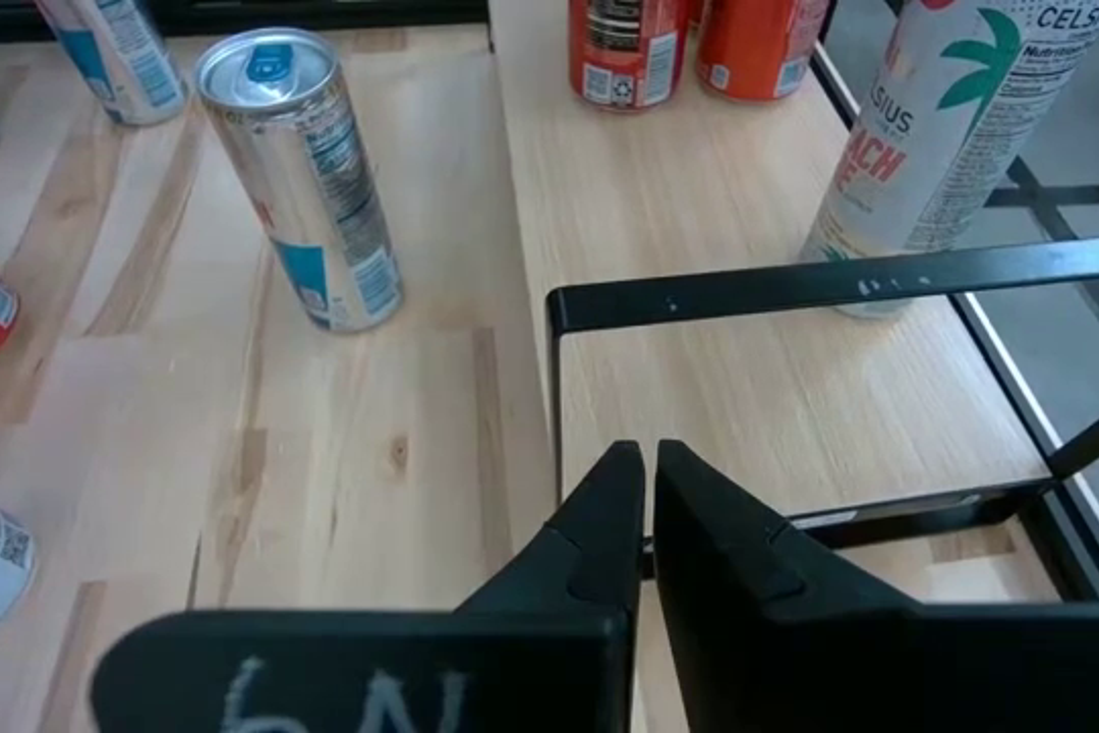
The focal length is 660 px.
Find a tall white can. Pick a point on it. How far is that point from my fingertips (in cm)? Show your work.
Where the fingertips would meet: pixel (658, 472), depth ~ 10.9 cm
Tall white can: pixel (986, 53), depth ~ 19.5 cm
Forward = object depth - fingertip depth = 19.5 - 10.9 = 8.6 cm
Right of the fingertips ~ 10.6 cm
Down from the fingertips ~ -10.9 cm
Distance = sqrt(forward**2 + right**2 + down**2) = sqrt(8.6**2 + 10.6**2 + (-10.9)**2) = 17.5 cm
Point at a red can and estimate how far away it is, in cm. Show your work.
Pixel: (627, 31)
Edge pixels: (570, 55), (682, 55)
Apparent size = 682 - 570 = 112 px
True size ~ 6.2 cm
Distance = focal length * true size / apparent size = 660 * 6.2 / 112 = 36.5 cm
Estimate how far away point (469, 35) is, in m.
0.501
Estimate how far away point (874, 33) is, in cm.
209.7
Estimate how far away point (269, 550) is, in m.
0.276
